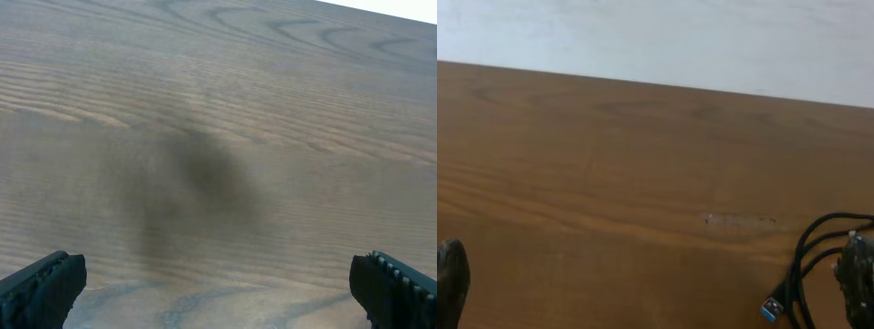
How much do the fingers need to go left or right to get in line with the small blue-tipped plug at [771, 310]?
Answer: right: 92 mm
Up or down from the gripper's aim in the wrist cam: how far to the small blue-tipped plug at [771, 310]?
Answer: down: 157 mm
